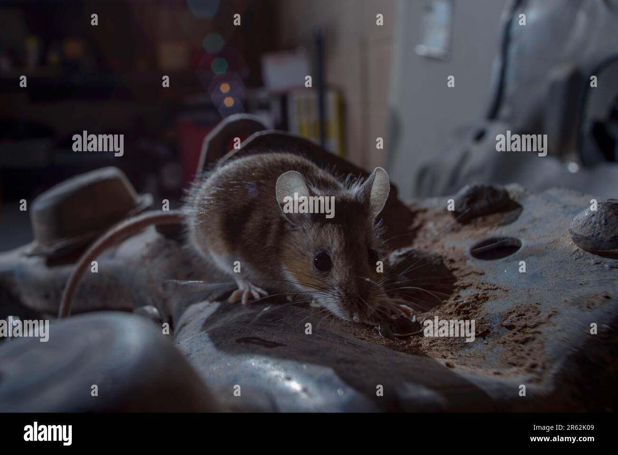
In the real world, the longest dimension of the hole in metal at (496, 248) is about 1.7 centimeters.
